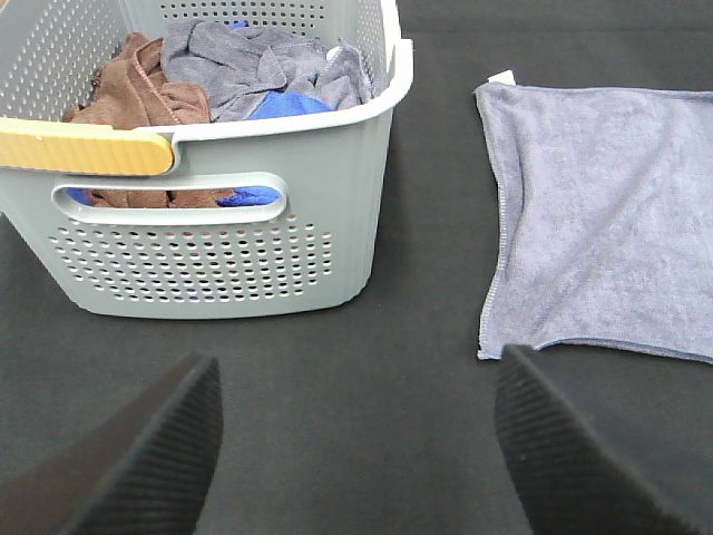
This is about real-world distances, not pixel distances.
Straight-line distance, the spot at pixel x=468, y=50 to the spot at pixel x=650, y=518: 0.645 m.
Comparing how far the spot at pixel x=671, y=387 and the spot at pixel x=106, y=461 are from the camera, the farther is the spot at pixel x=671, y=387.
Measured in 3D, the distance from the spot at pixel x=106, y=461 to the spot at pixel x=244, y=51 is 0.497 m.
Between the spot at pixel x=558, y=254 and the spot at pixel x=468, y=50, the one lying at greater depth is the spot at pixel x=468, y=50.
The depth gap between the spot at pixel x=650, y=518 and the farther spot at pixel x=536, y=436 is 0.036 m.
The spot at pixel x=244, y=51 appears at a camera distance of 0.521 m.
